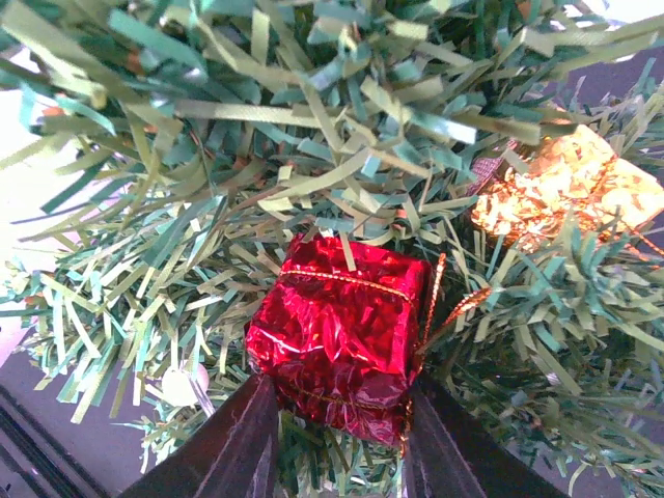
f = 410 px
gripper aperture needed for the glittery red parcel ornament? Roughly is fine. approx. 3 cm
how far away is the glittery red parcel ornament from the camera in this shot
Roughly is fine. approx. 8 cm
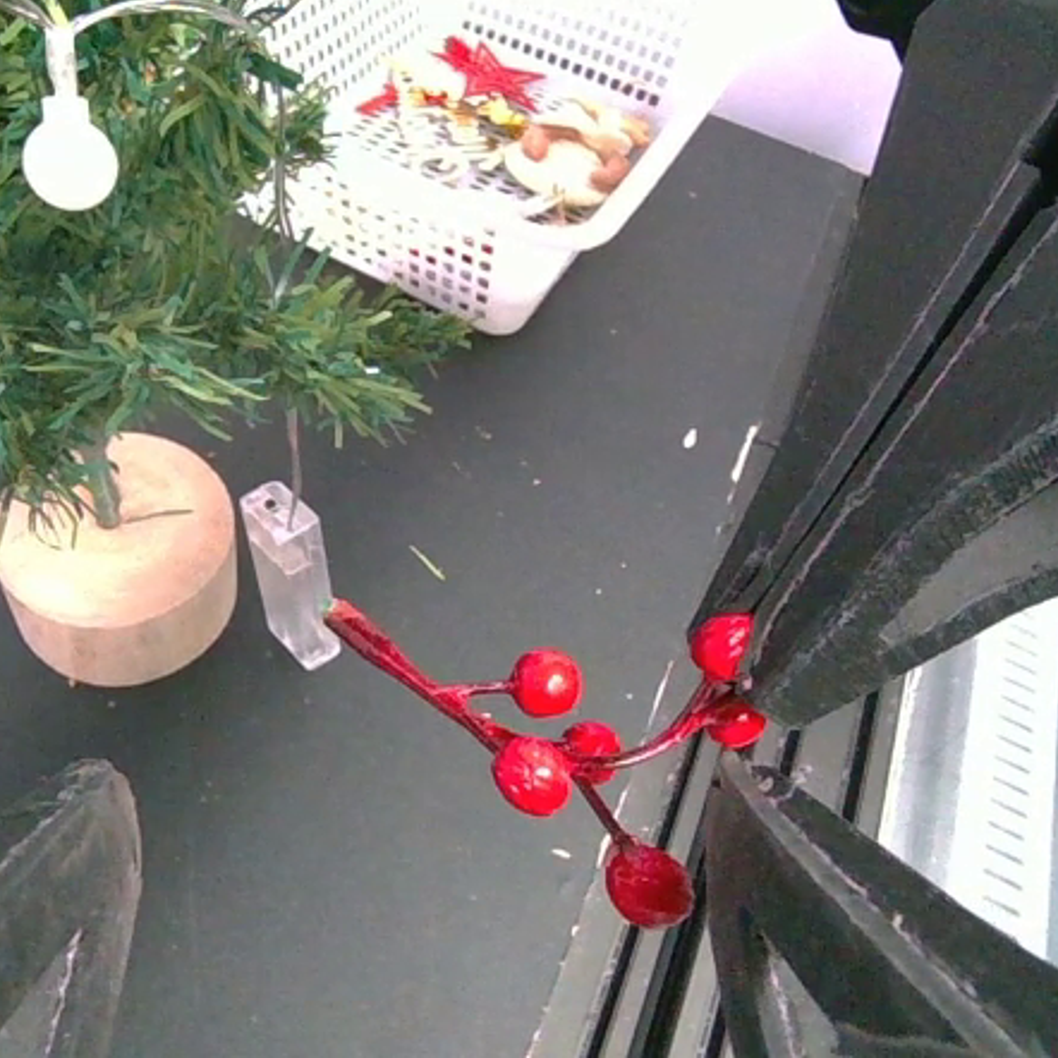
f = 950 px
how far away is the white bulb from the camera in this shot
Roughly is fine. approx. 16 cm
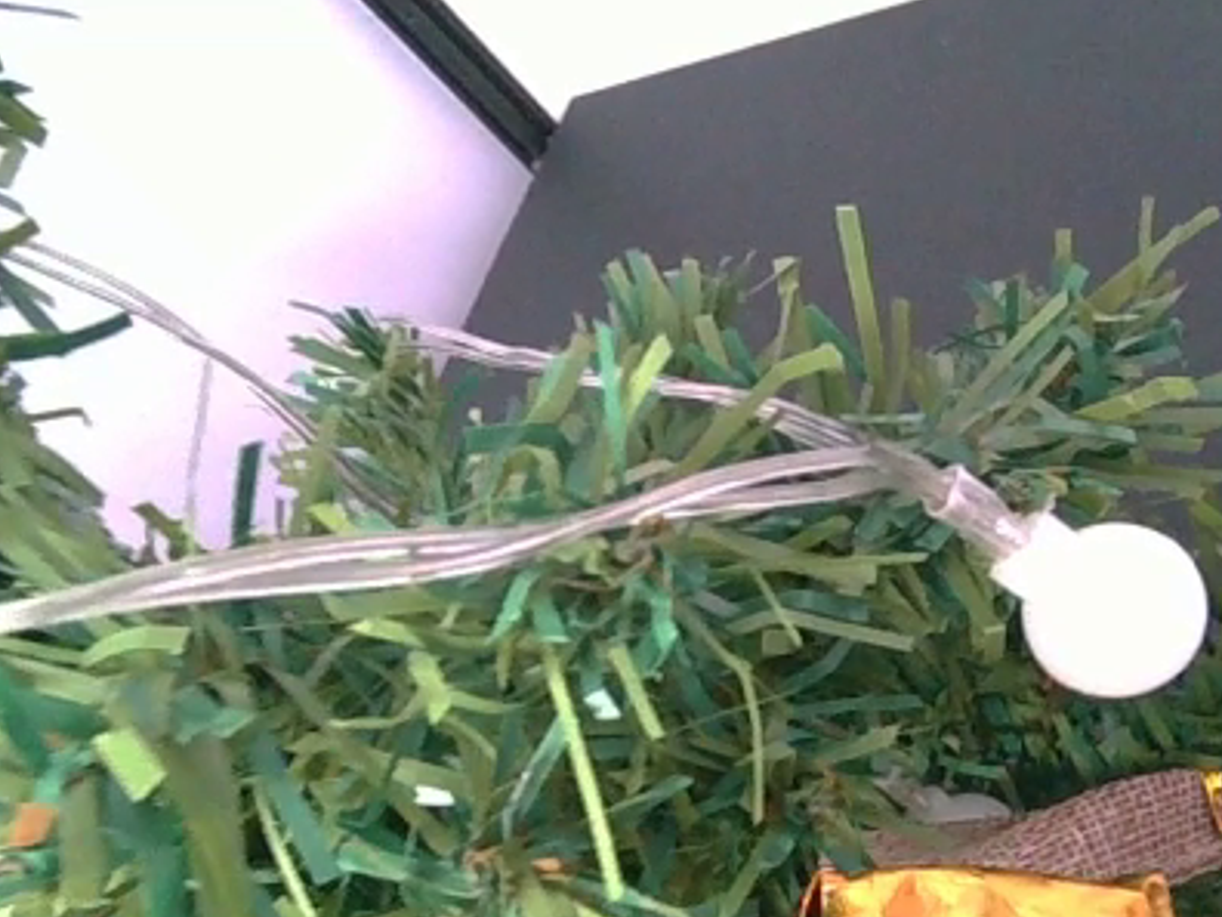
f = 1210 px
how far away is the white bulb from the camera in this shot
Roughly is fine. approx. 10 cm
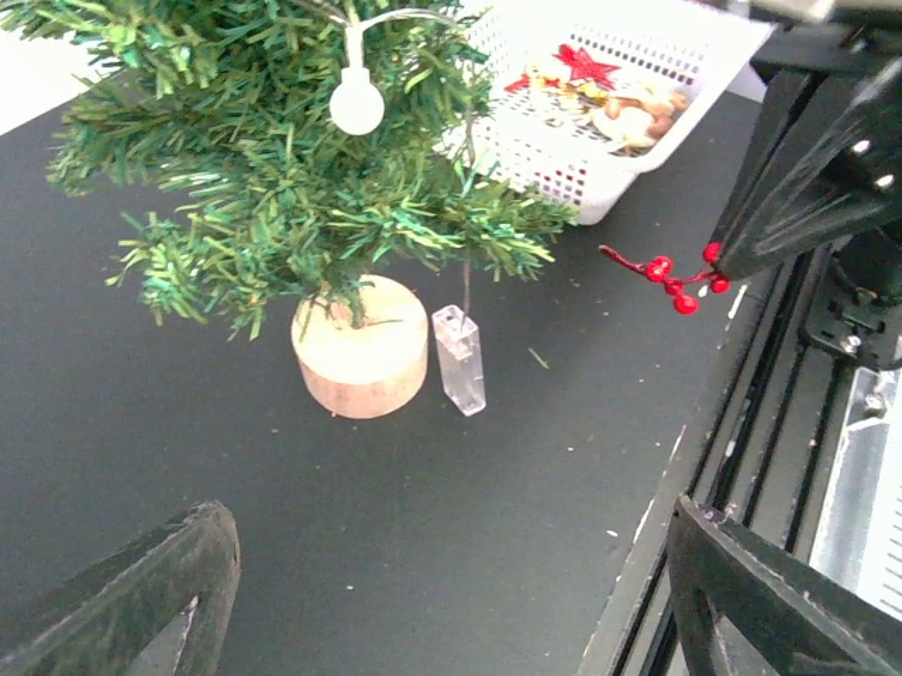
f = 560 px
how far away is the white bulb from the camera in this shot
Roughly is fine. approx. 16 cm
